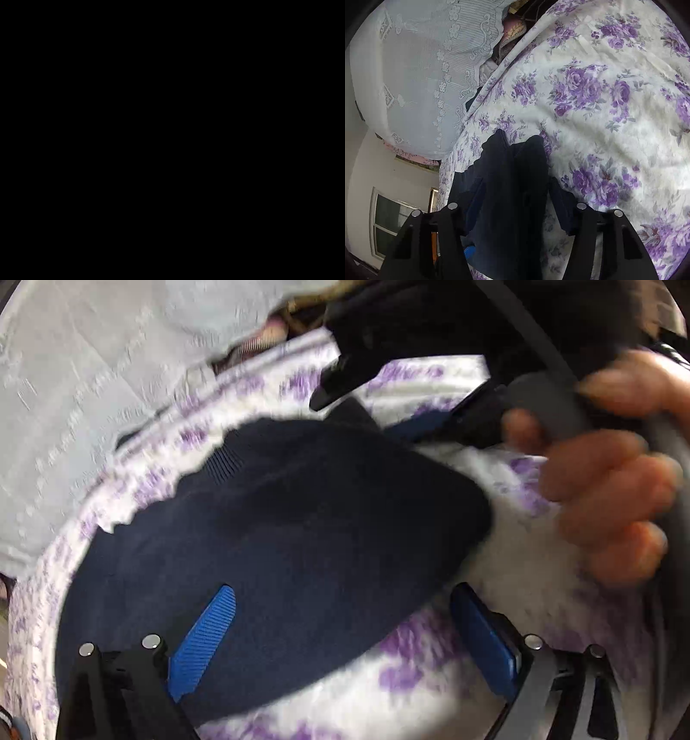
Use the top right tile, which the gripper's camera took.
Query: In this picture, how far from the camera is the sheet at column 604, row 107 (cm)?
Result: 8.2 centimetres
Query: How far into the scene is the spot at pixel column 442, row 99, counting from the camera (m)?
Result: 0.524 metres
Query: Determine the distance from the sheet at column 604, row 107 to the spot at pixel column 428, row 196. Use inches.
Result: 80.2 inches
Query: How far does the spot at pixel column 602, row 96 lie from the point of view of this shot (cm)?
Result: 8.4 centimetres
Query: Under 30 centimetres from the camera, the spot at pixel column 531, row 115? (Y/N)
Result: Y
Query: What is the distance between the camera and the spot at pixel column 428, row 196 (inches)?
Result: 56.7 inches
